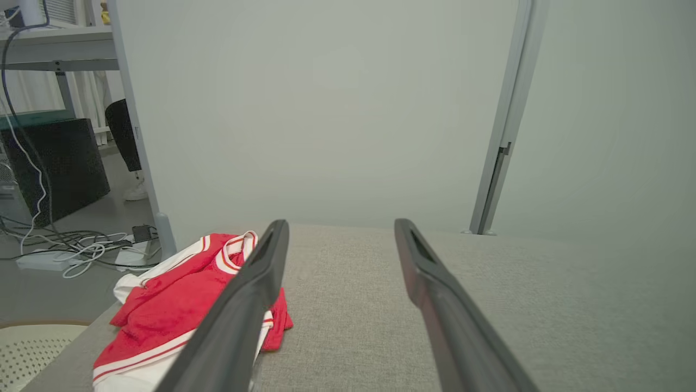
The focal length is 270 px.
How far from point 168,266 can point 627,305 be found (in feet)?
1.93

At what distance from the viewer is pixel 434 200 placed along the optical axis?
757mm

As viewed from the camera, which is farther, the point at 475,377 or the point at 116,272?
the point at 116,272

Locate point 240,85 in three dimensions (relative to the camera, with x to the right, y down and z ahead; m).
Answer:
(-0.274, -0.268, 0.680)

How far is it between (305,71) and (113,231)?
4.244 ft

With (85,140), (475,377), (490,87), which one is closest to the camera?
(475,377)

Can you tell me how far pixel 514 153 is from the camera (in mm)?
707

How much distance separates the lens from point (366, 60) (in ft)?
2.11

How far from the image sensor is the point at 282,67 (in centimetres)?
66.0

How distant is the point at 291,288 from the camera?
0.33 m

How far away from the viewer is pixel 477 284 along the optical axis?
1.120 ft

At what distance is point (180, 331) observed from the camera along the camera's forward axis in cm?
25.4

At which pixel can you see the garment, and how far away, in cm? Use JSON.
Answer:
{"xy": [179, 300], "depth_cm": 28.3}

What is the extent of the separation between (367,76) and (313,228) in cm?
39.9

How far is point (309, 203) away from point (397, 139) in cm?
30.7

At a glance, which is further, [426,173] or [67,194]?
[67,194]

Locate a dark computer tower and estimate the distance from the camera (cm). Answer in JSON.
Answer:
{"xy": [55, 163], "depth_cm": 127.3}

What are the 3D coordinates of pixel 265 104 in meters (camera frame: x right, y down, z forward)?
(-0.213, -0.224, 0.695)

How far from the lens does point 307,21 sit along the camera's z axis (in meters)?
0.62
